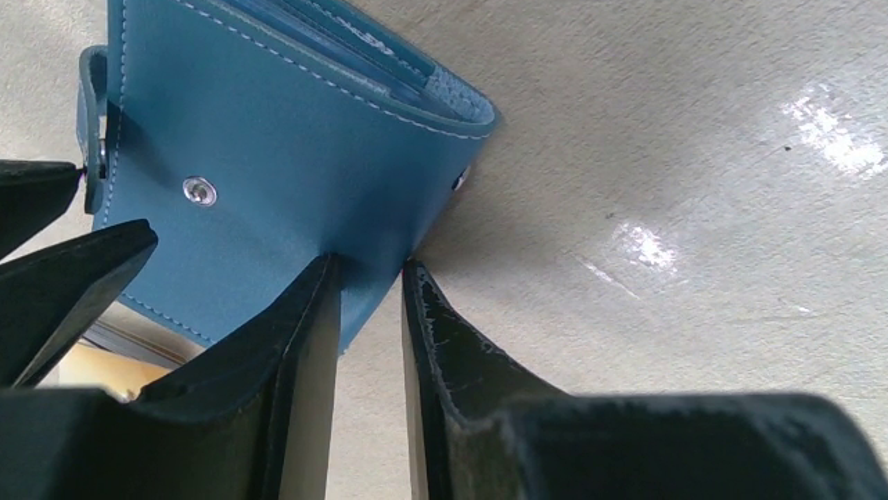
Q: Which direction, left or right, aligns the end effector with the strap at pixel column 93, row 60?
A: To line up with the strap at pixel column 93, row 60, the gripper must shift left.
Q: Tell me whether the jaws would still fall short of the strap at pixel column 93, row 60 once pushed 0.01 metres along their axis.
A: yes
